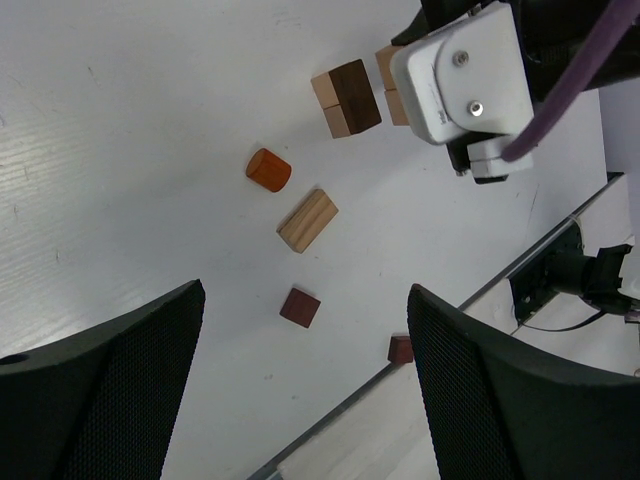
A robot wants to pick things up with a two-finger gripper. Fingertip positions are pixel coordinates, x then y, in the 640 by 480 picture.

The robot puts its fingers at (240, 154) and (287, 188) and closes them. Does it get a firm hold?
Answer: Yes

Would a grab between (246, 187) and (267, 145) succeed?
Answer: Yes

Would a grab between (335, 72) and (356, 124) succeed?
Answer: No

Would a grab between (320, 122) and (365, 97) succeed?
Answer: Yes

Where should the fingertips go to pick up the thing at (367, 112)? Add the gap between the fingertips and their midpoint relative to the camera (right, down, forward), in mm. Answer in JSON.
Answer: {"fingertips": [[335, 58], [354, 141]], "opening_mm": 79, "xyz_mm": [26, -138, 381]}

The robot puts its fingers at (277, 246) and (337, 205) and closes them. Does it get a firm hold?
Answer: Yes

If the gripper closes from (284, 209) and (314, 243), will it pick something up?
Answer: Yes

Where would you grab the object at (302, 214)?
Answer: [[289, 201], [321, 239]]

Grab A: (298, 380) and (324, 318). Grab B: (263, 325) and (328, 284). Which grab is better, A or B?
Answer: B

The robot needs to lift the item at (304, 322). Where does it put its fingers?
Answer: [[276, 297], [317, 316]]

